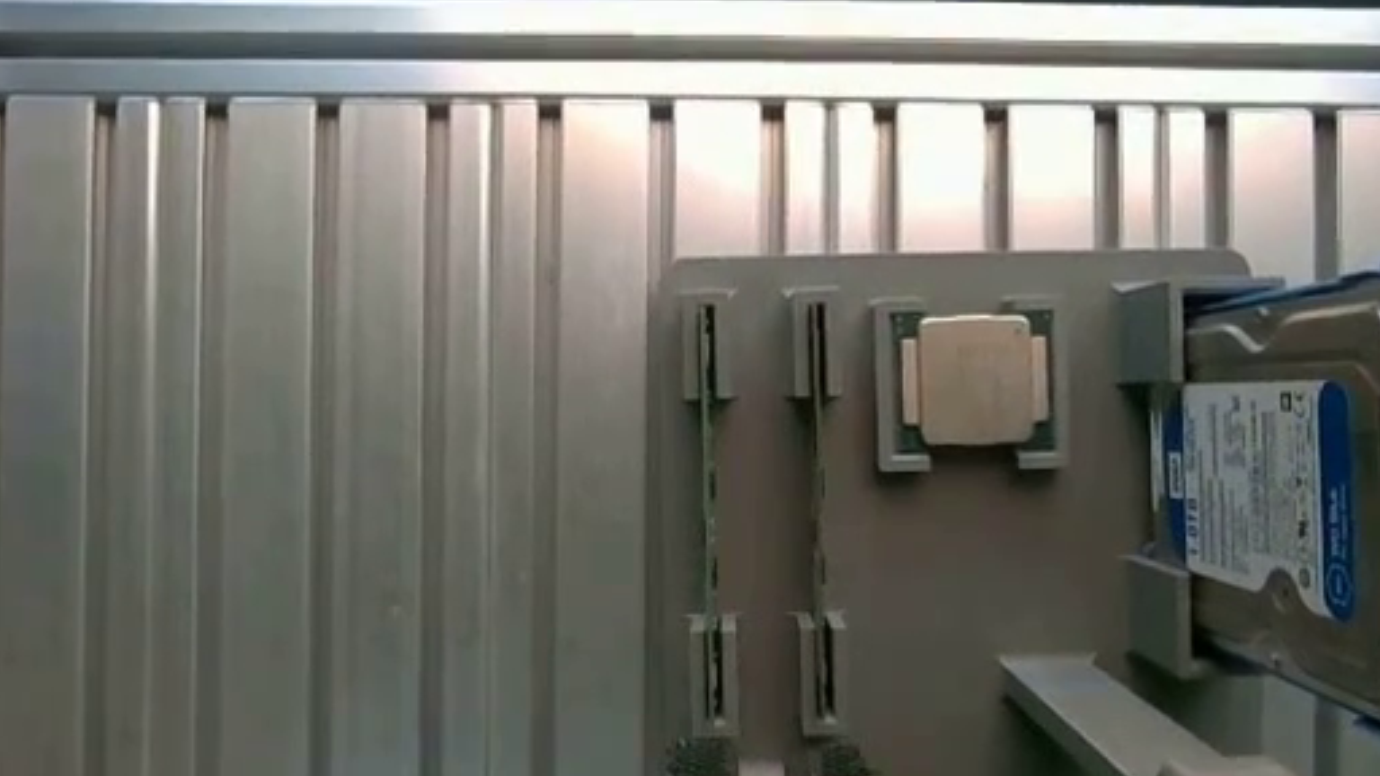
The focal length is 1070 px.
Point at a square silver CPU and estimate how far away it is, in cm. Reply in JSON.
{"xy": [977, 381], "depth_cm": 35.6}
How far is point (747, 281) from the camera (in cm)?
37.1
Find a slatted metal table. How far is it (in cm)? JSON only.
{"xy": [260, 529], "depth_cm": 37.3}
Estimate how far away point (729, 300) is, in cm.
34.9
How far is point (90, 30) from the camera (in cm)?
37.5
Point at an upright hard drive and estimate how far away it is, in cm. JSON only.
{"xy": [1300, 507], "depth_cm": 27.2}
